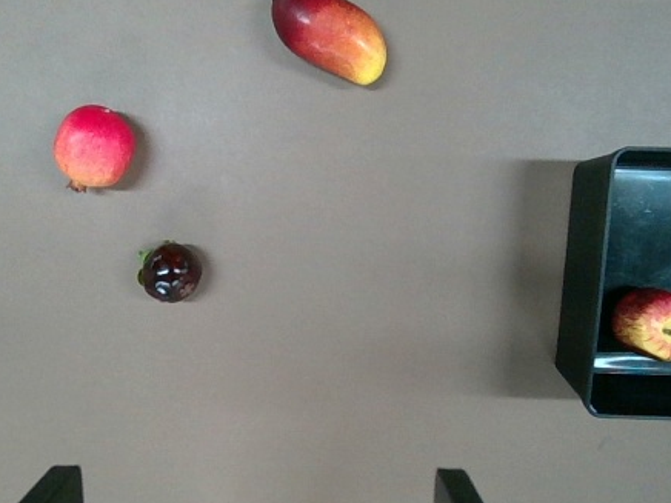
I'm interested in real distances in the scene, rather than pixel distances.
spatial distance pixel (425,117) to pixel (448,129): 2.7 centimetres.
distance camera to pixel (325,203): 62.4 centimetres.
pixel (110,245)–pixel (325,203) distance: 23.5 centimetres.
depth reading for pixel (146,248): 62.7 centimetres.
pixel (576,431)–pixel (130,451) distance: 49.8 centimetres.
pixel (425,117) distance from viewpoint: 61.5 centimetres.
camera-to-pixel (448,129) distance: 61.7 centimetres.
